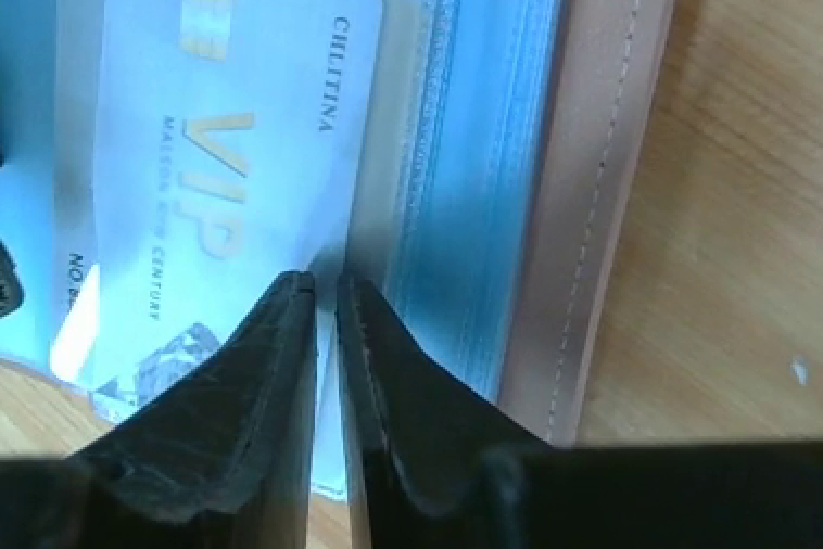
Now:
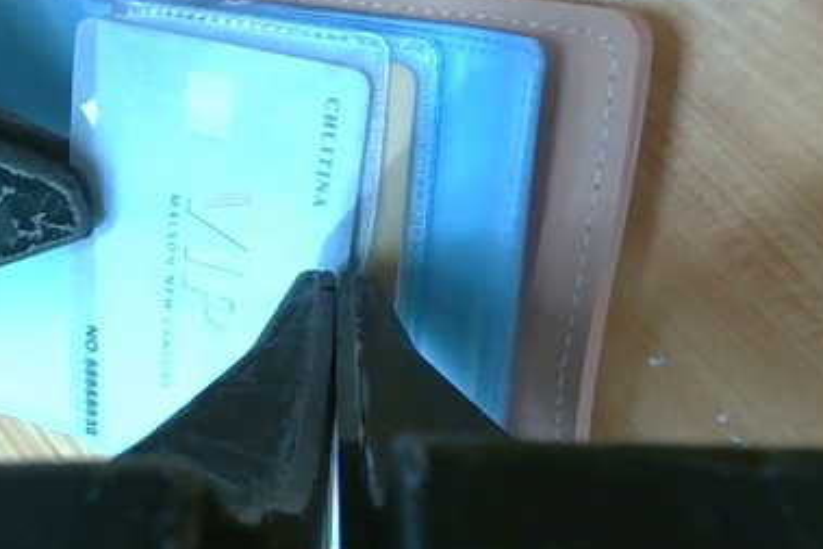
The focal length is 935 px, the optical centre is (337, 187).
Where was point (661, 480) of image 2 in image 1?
on the gripper
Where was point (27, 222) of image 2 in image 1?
moved
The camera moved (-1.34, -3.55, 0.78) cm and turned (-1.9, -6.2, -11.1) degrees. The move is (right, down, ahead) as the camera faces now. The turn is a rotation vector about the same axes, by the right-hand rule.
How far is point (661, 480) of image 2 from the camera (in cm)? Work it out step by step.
In image 1: it moves with the camera, so can't triangulate
Depth by eye ~ 3.3 cm
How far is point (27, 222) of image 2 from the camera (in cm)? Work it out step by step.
In image 1: it moved, so can't triangulate
Depth by eye ~ 16.1 cm
